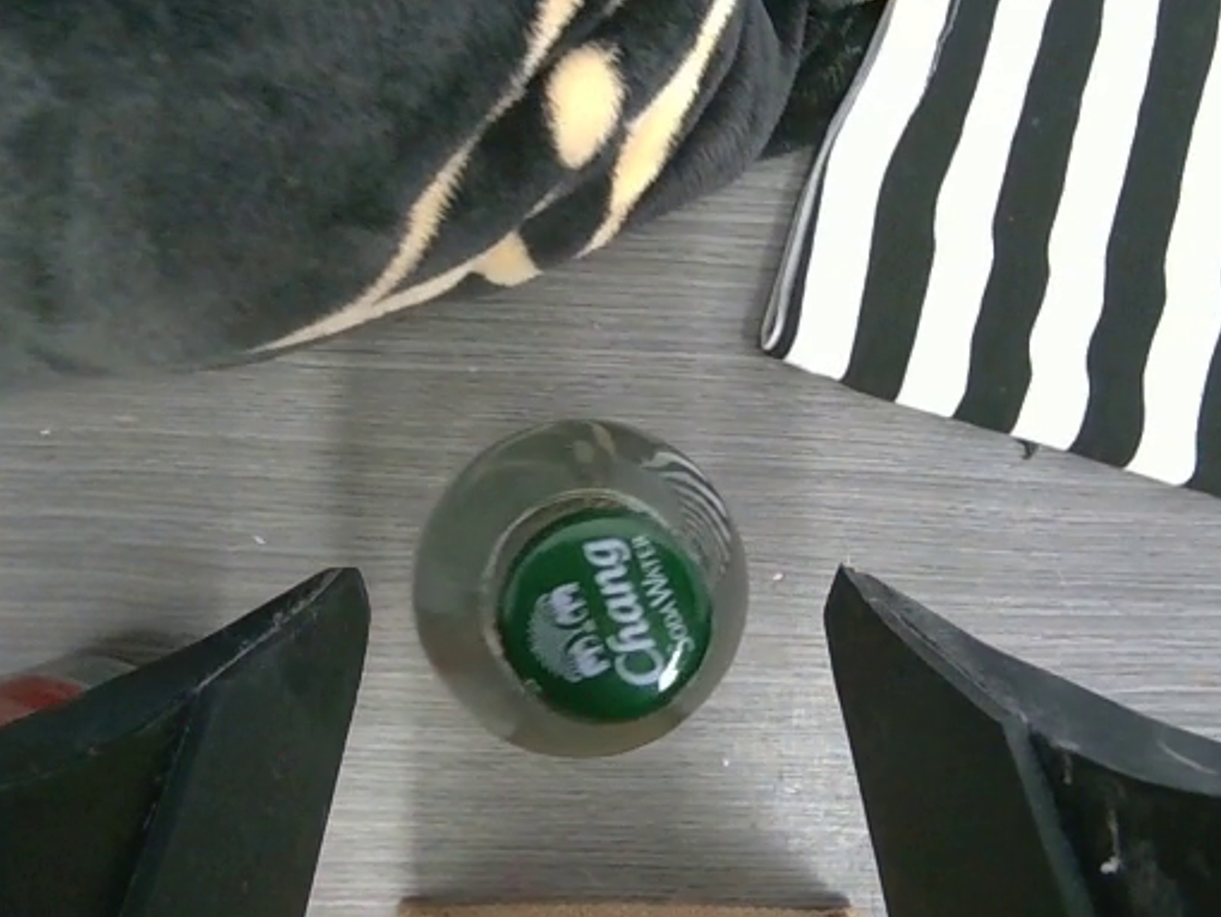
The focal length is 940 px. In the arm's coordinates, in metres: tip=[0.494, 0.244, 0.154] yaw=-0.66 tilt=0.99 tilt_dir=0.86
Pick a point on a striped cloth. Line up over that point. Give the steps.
Striped cloth: pixel (1124, 185)
Going straight down, the gripper lands at: (593, 592)
Error right in the picture ~ 0.173 m
Error up in the picture ~ 0.126 m
Picture right, in the arm's axes = (cos(yaw), sin(yaw)) = (cos(-0.66), sin(-0.66)) = (0.790, -0.613)
Picture up, in the arm's axes = (-sin(yaw), cos(yaw)) = (0.613, 0.790)
Move = error right * picture right + error up * picture up = 0.173 * (0.790, -0.613) + 0.126 * (0.613, 0.790) = (0.214, -0.007) m
Target = tip + move = (0.494, 0.244) + (0.214, -0.007) = (0.708, 0.237) m
Distance to move = sqrt(0.214**2 + (-0.007)**2) = 0.214 m
Lined up before moving (within 0.02 m)? 0.214 >= 0.02, so no
